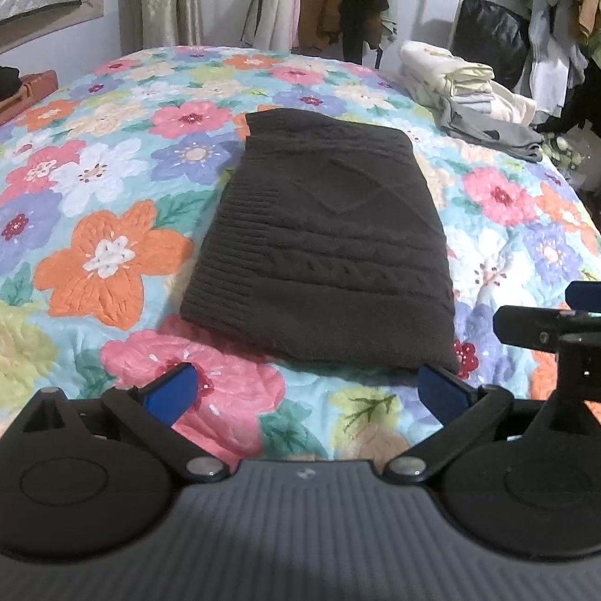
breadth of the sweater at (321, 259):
233 millimeters
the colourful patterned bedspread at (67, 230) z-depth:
358 millimeters
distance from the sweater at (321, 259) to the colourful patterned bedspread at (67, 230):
322 millimeters
